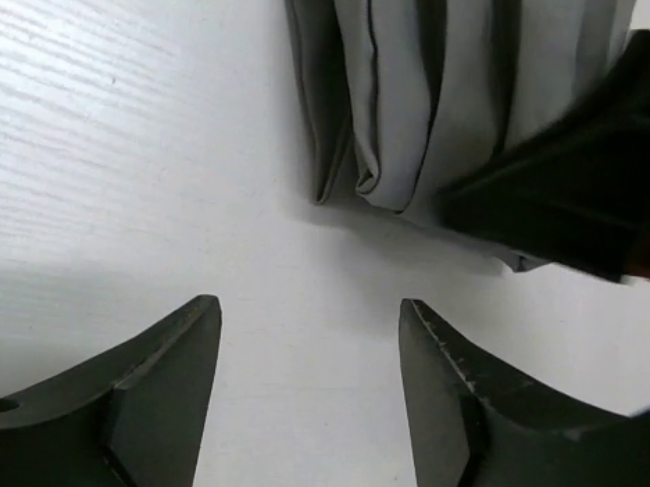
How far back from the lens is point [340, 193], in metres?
0.290 metres
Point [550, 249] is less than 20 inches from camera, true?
yep
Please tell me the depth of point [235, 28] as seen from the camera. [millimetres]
242 millimetres
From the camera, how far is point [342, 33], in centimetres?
25.1 centimetres
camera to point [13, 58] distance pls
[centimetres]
18.5 centimetres
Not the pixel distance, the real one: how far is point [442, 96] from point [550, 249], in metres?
0.095 metres
